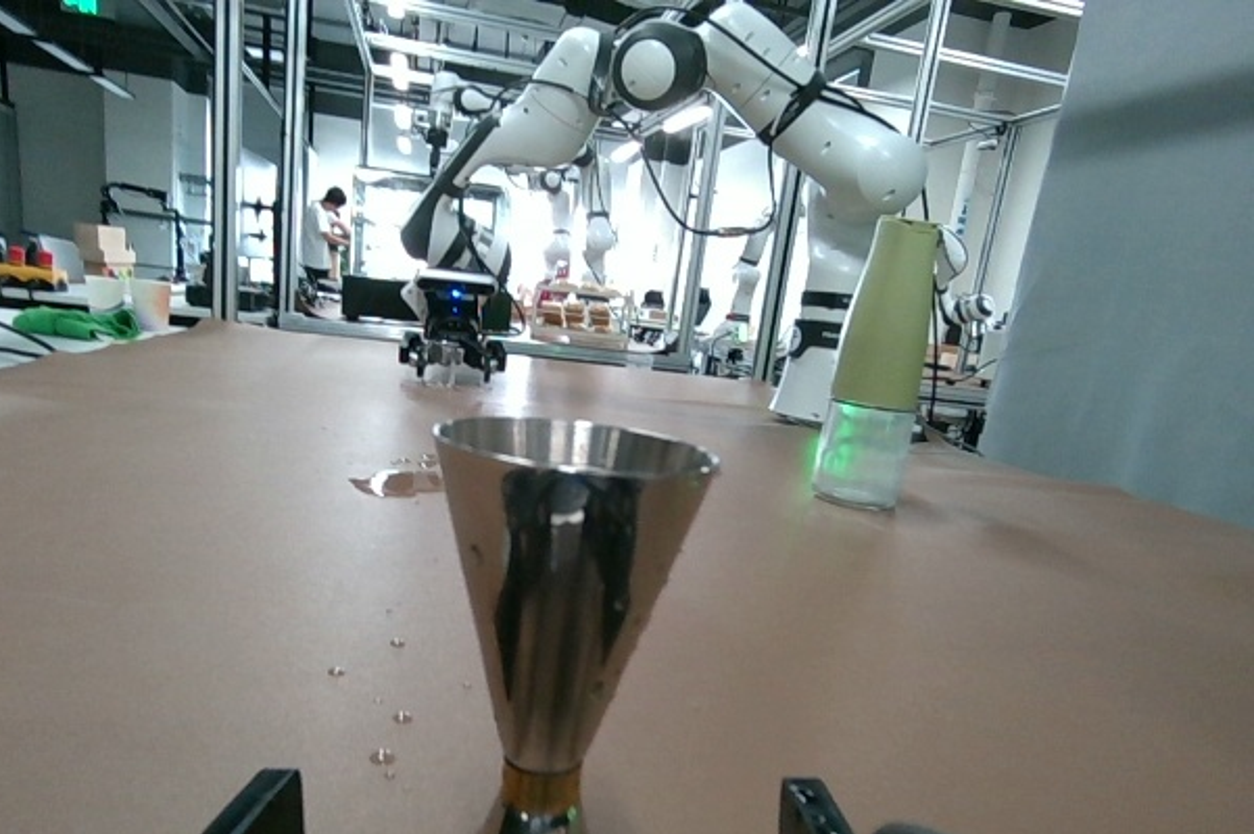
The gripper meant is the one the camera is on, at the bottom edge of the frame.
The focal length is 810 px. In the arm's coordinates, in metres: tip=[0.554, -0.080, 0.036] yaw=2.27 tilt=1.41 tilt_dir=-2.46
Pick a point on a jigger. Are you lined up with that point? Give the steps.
Jigger: at (568, 605)
Spot straight below the gripper: (541, 814)
Error right in the image ≈ 0.001 m
Error up in the image ≈ -0.020 m (as if seen from straight overhead; perspective puts the point's pixel above the landing spot)
Image right, in the arm's axes = (cos(yaw), sin(yaw)) = (cos(2.27), sin(2.27)) = (-0.644, 0.765)
Image up, in the arm's axes = (-sin(yaw), cos(yaw)) = (-0.765, -0.644)
Move = error right × image right + error up × image up = 0.001 × (-0.644, 0.765) + (-0.020) × (-0.765, -0.644) = (0.015, 0.014) m
Target = tip + move = (0.554, -0.080) + (0.015, 0.014) = (0.569, -0.066) m
Distance to move = √(0.015² + 0.014²) = 0.021 m
Lined up (within 0.02 m)? 0.021 ≥ 0.02, so no
